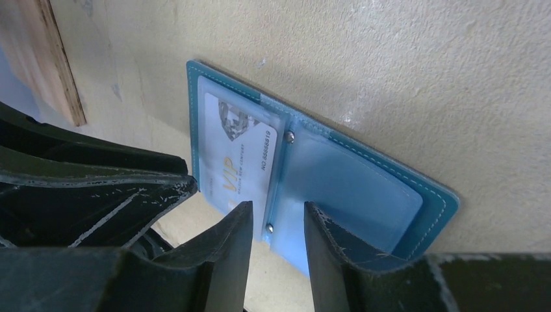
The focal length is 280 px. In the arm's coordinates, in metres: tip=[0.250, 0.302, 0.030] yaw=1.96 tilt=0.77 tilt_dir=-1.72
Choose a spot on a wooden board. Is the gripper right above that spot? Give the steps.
Wooden board: at (31, 43)
Spot straight below the gripper: (292, 199)
Gap right in the picture ≈ -0.372 m
Gap up in the picture ≈ 0.067 m
Picture right, in the arm's axes = (cos(yaw), sin(yaw)) = (cos(1.96), sin(1.96)) = (-0.379, 0.925)
Picture up, in the arm's axes = (-sin(yaw), cos(yaw)) = (-0.925, -0.379)
Move = gap right · picture right + gap up · picture up = -0.372 · (-0.379, 0.925) + 0.067 · (-0.925, -0.379) = (0.079, -0.369) m
New position = tip + move = (0.250, 0.302) + (0.079, -0.369) = (0.329, -0.067) m
Distance to move = √(0.079² + (-0.369)²) = 0.377 m
Lined up (within 0.02 m)? 0.377 ≥ 0.02, so no
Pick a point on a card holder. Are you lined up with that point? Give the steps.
Card holder: at (274, 159)
Spot straight below the gripper: (292, 199)
Gap right in the picture ≈ -0.009 m
Gap up in the picture ≈ 0.023 m
Picture right, in the arm's axes = (cos(yaw), sin(yaw)) = (cos(1.96), sin(1.96)) = (-0.379, 0.925)
Picture up, in the arm's axes = (-sin(yaw), cos(yaw)) = (-0.925, -0.379)
Move = gap right · picture right + gap up · picture up = -0.009 · (-0.379, 0.925) + 0.023 · (-0.925, -0.379) = (-0.018, -0.017) m
New position = tip + move = (0.250, 0.302) + (-0.018, -0.017) = (0.232, 0.285) m
Distance to move = √((-0.018)² + (-0.017)²) = 0.025 m
Lined up (within 0.02 m)? 0.025 ≥ 0.02, so no
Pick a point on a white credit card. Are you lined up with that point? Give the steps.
White credit card: at (238, 144)
Spot straight below the gripper: (292, 199)
Gap right in the picture ≈ -0.036 m
Gap up in the picture ≈ 0.025 m
Picture right, in the arm's axes = (cos(yaw), sin(yaw)) = (cos(1.96), sin(1.96)) = (-0.379, 0.925)
Picture up, in the arm's axes = (-sin(yaw), cos(yaw)) = (-0.925, -0.379)
Move = gap right · picture right + gap up · picture up = -0.036 · (-0.379, 0.925) + 0.025 · (-0.925, -0.379) = (-0.009, -0.043) m
New position = tip + move = (0.250, 0.302) + (-0.009, -0.043) = (0.241, 0.259) m
Distance to move = √((-0.009)² + (-0.043)²) = 0.044 m
Lined up (within 0.02 m)? 0.044 ≥ 0.02, so no
